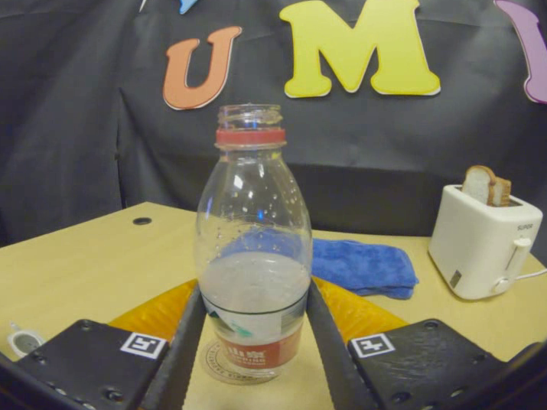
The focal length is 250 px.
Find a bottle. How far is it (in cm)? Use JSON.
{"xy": [252, 215], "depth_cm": 9.8}
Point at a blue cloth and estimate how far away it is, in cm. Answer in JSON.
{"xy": [370, 268], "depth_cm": 36.1}
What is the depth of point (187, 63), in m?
0.77
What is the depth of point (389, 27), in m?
0.41
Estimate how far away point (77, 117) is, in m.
0.81
